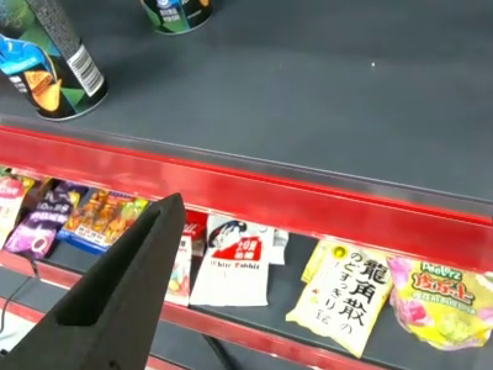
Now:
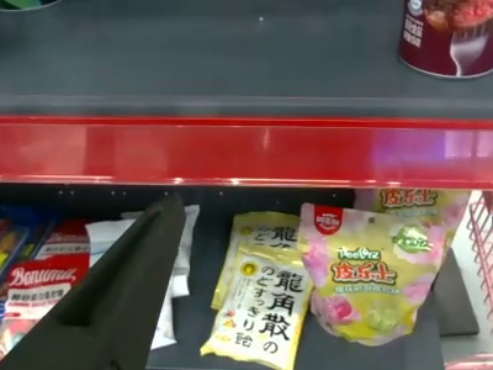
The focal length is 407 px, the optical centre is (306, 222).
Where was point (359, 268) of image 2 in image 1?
[439, 282]
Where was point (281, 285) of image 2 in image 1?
[366, 273]
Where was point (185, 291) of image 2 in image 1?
[281, 261]
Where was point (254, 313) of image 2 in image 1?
[337, 295]
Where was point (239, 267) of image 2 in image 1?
[331, 248]
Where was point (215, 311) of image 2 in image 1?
[303, 284]
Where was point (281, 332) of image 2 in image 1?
[358, 317]
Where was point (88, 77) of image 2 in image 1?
[216, 122]
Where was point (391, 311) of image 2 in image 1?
[464, 326]
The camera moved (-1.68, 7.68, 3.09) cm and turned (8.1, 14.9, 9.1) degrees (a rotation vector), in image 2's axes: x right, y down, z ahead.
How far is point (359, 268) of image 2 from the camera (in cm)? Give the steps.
In image 1: (439, 282)
Lens distortion: small
Corrected for the turn = (439, 282) rotated by (-8.1, -14.9, -9.1) degrees = (343, 324)
Disparity in y = 324 - 268 = 56 px
Pixels from centre = 324 - 222 = 102 px
Depth = (focal length * move down - pixels from centre * move ahead) / disparity = (407 * 7.68 - 102 * 3.09) / 56 = (3125.76 - 315.18) / 56 = 2810.58 / 56 = 50.2 cm
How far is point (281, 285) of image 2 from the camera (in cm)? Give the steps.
In image 1: (366, 273)
Lens distortion: small
Corrected for the turn = (366, 273) rotated by (-8.1, -14.9, -9.1) degrees = (272, 330)
Disparity in y = 330 - 285 = 45 px
Pixels from centre = 330 - 222 = 108 px
Depth = (focal length * move down - pixels from centre * move ahead) / disparity = (407 * 7.68 - 108 * 3.09) / 45 = (3125.76 - 333.72) / 45 = 2792.04 / 45 = 62.0 cm
